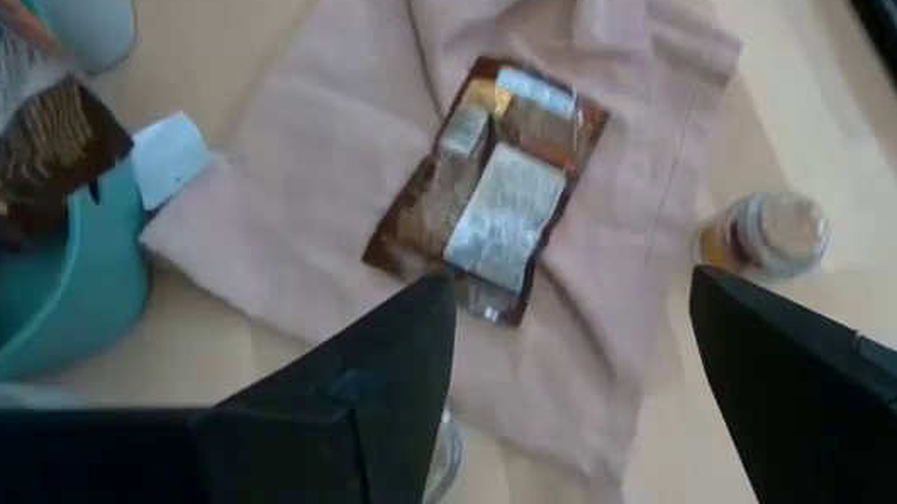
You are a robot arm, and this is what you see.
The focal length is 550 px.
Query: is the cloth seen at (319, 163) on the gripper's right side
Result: no
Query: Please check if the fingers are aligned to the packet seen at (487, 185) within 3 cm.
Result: no
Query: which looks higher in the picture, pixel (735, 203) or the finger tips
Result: In the picture, pixel (735, 203) appears higher than the finger tips.
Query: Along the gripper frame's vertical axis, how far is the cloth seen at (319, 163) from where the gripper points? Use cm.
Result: The TCP, moving up or down in the gripper's own frame to center on the cloth seen at (319, 163), needs to go 2.3 cm down.
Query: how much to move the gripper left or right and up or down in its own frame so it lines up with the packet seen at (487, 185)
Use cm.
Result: Move the gripper 2.7 cm to the left and 3.3 cm down.
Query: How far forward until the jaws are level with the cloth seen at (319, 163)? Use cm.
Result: Close to 16.1 cm.
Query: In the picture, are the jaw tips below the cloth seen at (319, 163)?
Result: Yes.
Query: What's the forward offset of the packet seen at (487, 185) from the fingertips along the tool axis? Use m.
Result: Roughly 0.156 m.
